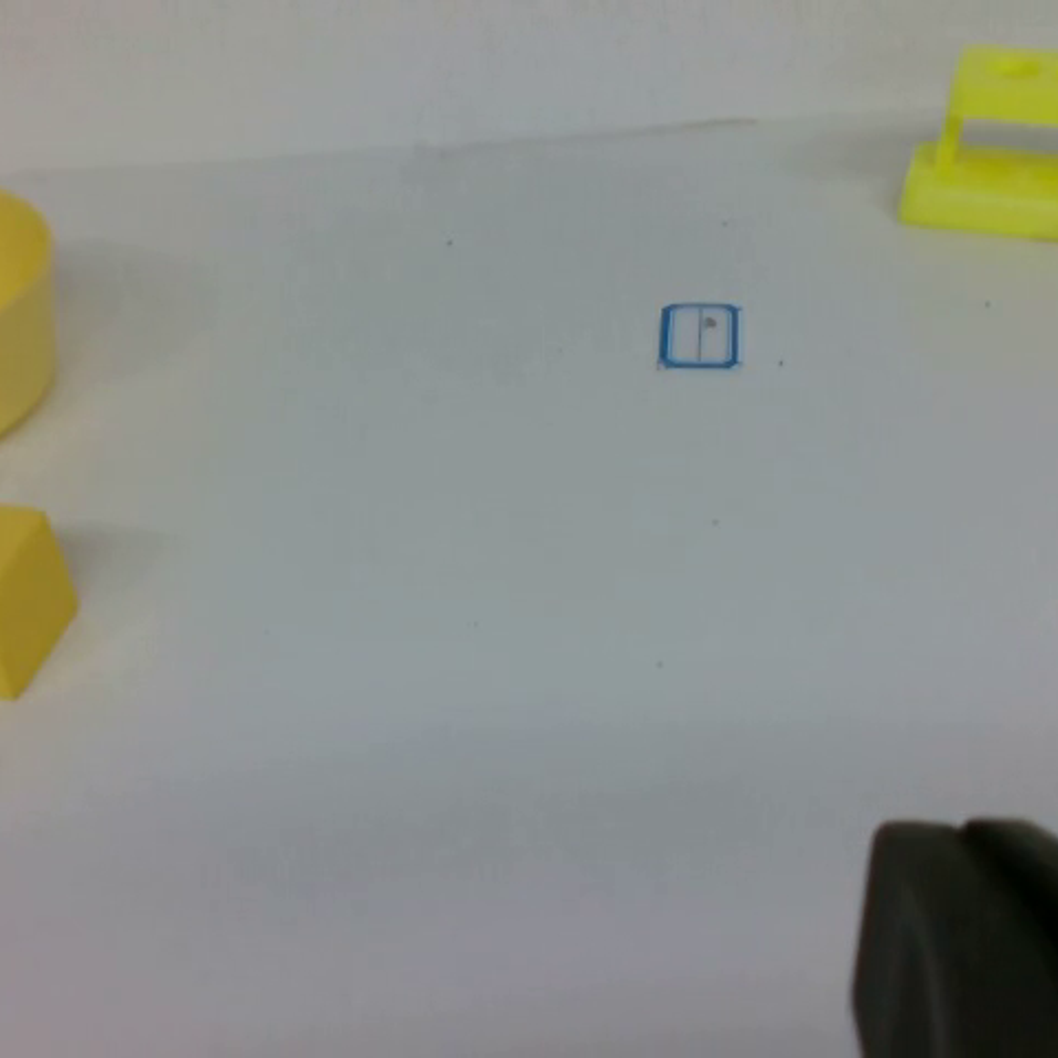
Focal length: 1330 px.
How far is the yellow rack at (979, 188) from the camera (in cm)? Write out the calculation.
True span ≈ 6.9 cm
Opposite edges: (1021, 234), (1034, 51)
Span in pixels = √((1034 - 1021)² + (234 - 51)²) = 183 px
Depth = focal length · true span / span in pixels = 1330 · 6.9 / 183 = 50.1 cm
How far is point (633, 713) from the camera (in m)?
0.345
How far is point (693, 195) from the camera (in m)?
0.551
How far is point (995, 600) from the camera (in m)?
0.367
